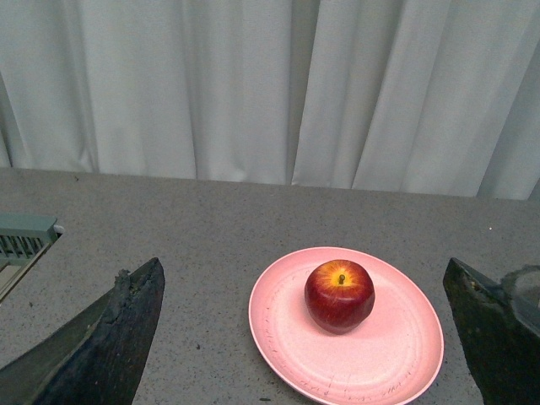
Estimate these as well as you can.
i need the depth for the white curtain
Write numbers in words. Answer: Fifty-nine centimetres
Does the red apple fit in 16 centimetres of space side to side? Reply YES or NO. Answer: YES
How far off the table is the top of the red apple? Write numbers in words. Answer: Eight centimetres
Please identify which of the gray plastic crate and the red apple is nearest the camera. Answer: The red apple
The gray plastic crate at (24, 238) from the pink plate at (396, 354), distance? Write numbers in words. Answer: Fifty-nine centimetres
